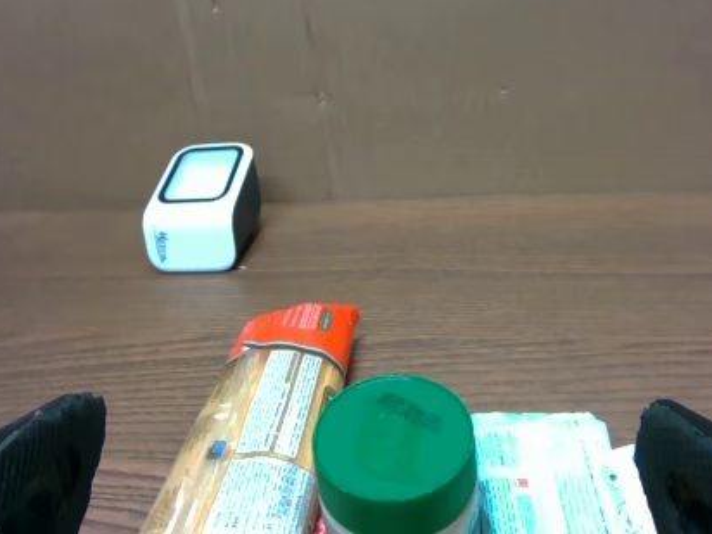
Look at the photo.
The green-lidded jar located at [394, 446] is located 132 millimetres from the end effector's fingertips.
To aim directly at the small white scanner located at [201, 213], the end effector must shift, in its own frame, down.
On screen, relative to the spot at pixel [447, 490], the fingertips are higher.
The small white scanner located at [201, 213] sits 509 millimetres from the camera.
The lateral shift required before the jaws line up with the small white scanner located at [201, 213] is 158 millimetres to the left.
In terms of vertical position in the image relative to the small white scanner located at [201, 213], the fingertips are further down.
